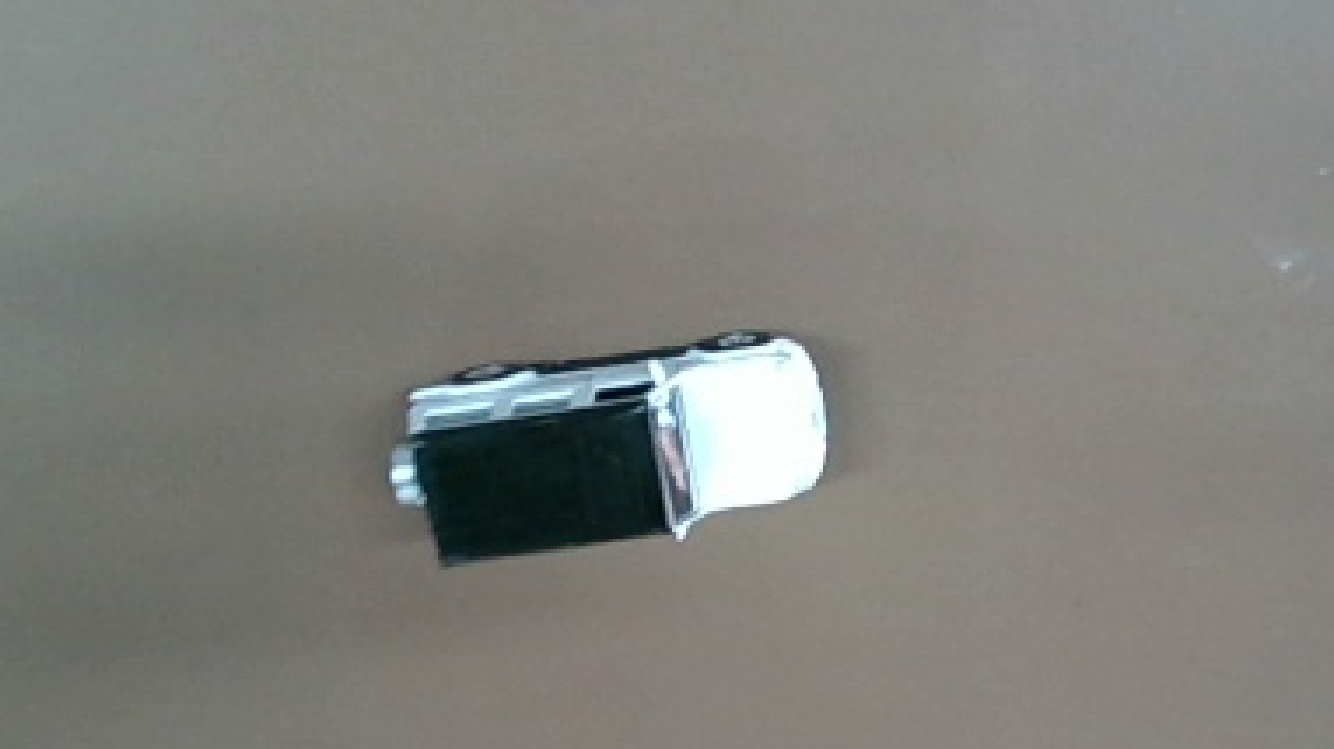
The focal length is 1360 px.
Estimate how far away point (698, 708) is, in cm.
48.1
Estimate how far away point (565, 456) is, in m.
0.394
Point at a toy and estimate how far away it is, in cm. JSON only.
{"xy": [607, 453], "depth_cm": 39.4}
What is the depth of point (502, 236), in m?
0.415
